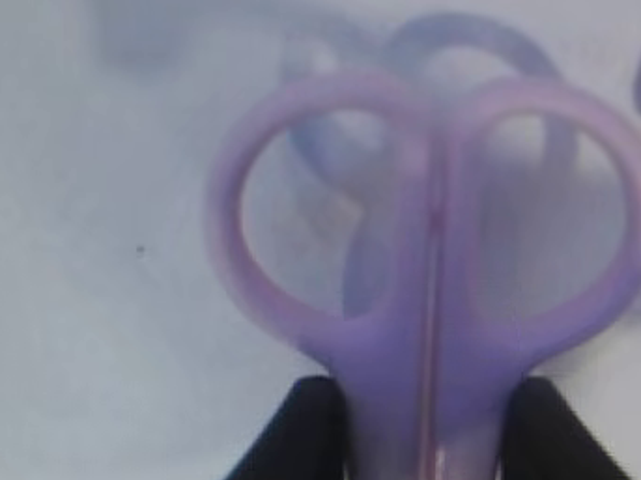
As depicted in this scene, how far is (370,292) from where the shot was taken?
0.428 ft

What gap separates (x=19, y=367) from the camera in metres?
0.139

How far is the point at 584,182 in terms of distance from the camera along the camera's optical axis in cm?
12.3

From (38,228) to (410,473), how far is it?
0.060 meters

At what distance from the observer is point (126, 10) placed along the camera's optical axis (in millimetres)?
119

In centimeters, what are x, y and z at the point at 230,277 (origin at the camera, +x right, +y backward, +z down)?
(-1.2, -13.0, 0.5)

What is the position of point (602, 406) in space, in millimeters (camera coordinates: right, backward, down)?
(42, -136, 25)

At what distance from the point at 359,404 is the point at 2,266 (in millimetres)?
55

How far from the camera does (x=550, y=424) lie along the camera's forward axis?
0.333 feet

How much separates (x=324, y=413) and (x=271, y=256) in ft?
0.099

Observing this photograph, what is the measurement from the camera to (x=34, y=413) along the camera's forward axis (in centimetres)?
14.2

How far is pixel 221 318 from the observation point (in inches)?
5.29

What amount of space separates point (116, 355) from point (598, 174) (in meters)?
0.073

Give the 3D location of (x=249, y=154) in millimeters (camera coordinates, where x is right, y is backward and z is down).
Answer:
(-9, -124, -12)

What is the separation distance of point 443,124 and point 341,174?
0.052 ft

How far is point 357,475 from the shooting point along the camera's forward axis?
117mm

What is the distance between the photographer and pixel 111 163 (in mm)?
127

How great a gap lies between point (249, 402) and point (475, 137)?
2.06 inches
